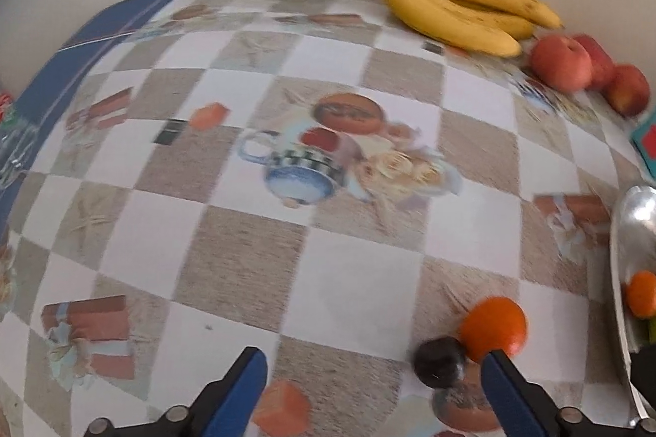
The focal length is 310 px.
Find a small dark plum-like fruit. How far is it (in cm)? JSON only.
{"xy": [439, 361], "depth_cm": 13.9}
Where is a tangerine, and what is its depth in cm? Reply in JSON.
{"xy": [495, 324], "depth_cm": 13.8}
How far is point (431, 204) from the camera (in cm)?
18.7
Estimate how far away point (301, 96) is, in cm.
20.0
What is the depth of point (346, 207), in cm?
17.8
